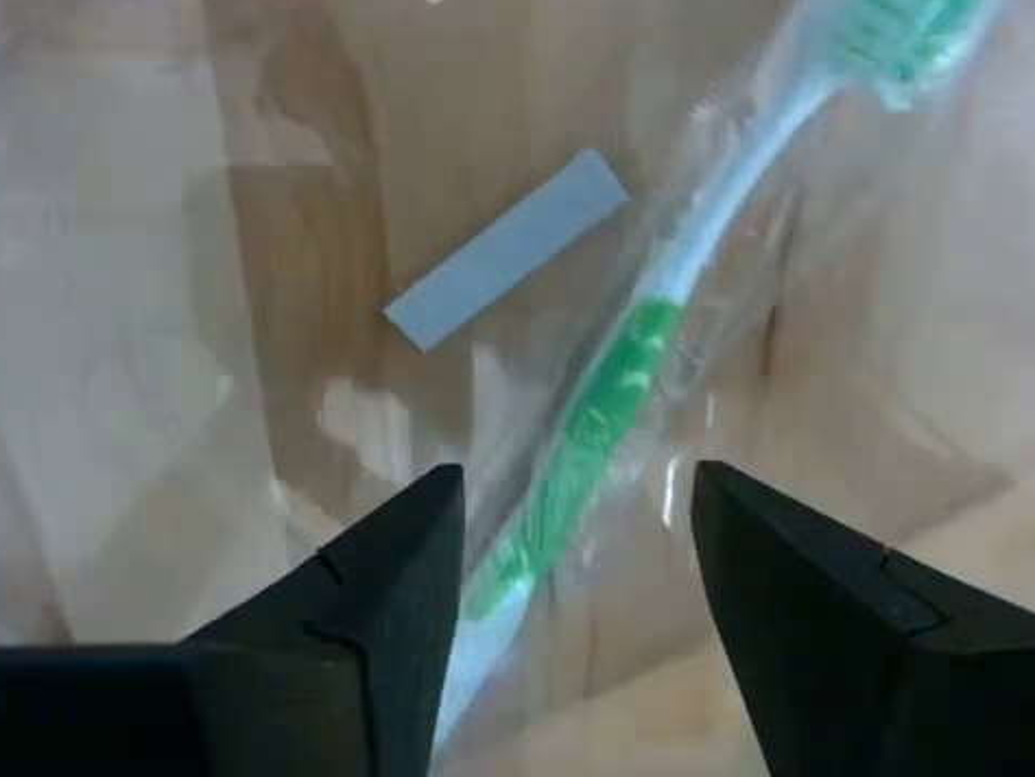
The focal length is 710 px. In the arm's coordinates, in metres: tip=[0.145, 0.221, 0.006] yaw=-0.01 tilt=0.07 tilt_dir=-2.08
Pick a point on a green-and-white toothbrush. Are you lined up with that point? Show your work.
Green-and-white toothbrush: at (673, 319)
Spot straight below the gripper: (592, 464)
Error right in the image: about 0.012 m
Error up in the image: about 0.024 m
Image right, in the arm's axes = (cos(yaw), sin(yaw)) = (cos(-0.01), sin(-0.01)) = (1.000, -0.010)
Image up, in the arm's axes = (-sin(yaw), cos(yaw)) = (0.010, 1.000)
Move = error right * image right + error up * image up = 0.012 * (1.000, -0.010) + 0.024 * (0.010, 1.000) = (0.012, 0.024) m
Goal = tip + move = (0.145, 0.221) + (0.012, 0.024) = (0.157, 0.245) m
Distance to move = sqrt(0.012^2 + 0.024^2) = 0.027 m
Lined up (within 0.02 m)? 0.027 >= 0.02, so no
